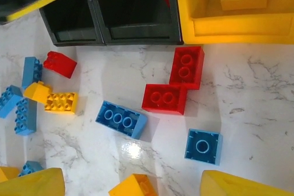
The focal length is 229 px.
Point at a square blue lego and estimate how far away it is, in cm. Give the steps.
Position in the image: (203, 146)
Endpoints: (186, 144), (220, 149)
Size in the image = √((220 − 186)² + (149 − 144)²) = 34 px
Real size ≈ 3.3 cm
Distance = focal length × real size / size in the image = 229 × 3.3 / 34 = 22.2 cm
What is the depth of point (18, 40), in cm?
54.0
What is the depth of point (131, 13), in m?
0.36
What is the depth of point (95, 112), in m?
0.34
